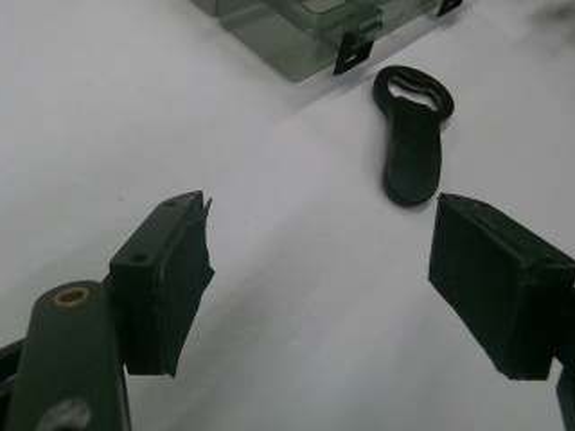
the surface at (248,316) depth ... 14.0 cm.
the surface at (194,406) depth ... 12.2 cm.
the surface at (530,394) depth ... 14.8 cm.
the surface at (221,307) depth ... 13.9 cm.
